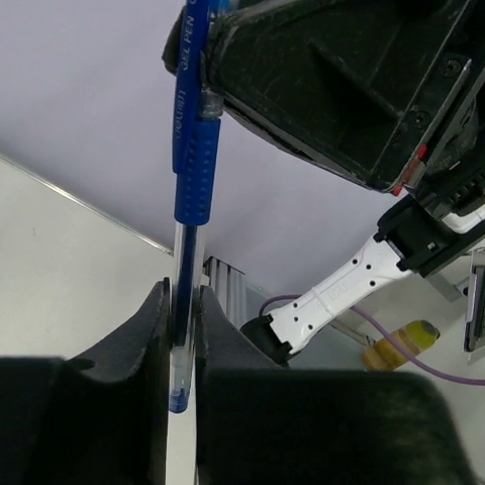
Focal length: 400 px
gripper lateral delta to the stiff blue pen - 0.4 centimetres to the right.
